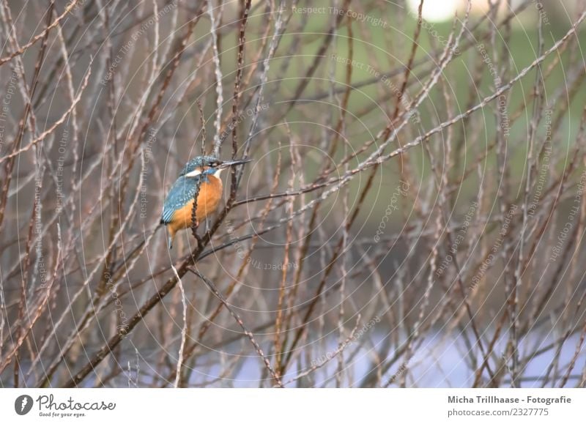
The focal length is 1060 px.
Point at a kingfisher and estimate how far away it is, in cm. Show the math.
Location: (188, 189)
Edges: (168, 243), (220, 160)
Apparent size = √((220 - 168)² + (243 - 160)²) = 98 px
Real size ≈ 11.8 cm
Distance from the camera = focal length × real size / apparent size = 1060 × 11.8 / 98 = 127.6 cm
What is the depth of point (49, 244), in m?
1.31
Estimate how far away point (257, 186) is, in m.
1.46
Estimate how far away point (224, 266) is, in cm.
140.3
